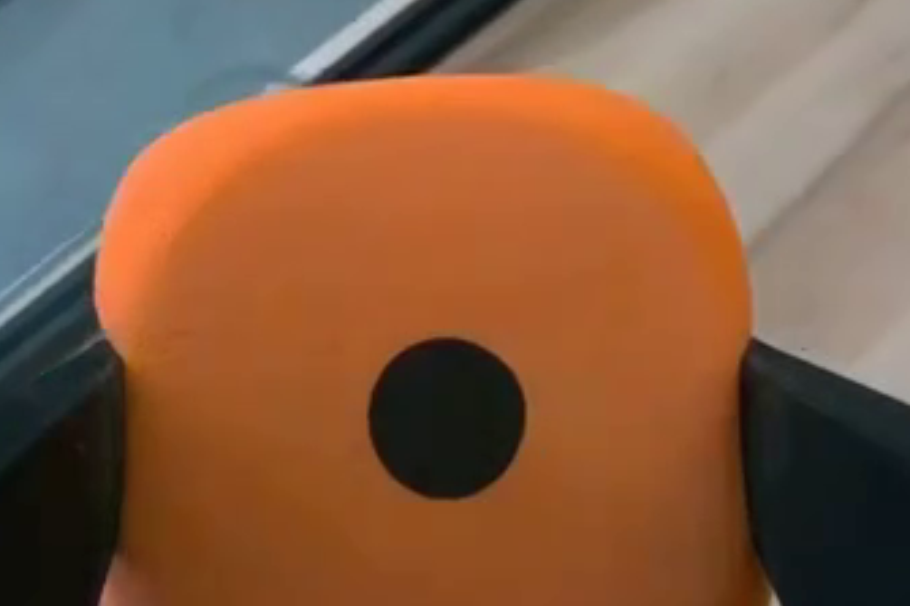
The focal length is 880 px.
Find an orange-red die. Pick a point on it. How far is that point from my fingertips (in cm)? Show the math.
Where the fingertips would meet: at (434, 370), depth ≈ 11.0 cm
Orange-red die: at (425, 387), depth ≈ 9.5 cm
Ahead = object depth − fingertip depth = 9.5 − 11.0 = -1.5 cm
Right of the fingertips ≈ -0.2 cm
Down from the fingertips ≈ -0.1 cm
Total distance = √(ahead² + right² + down²) = √((-1.5)² + (-0.2)² + (-0.1)²) = 1.5 cm
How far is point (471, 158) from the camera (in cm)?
9.8
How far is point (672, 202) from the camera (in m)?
0.098
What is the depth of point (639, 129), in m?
0.101
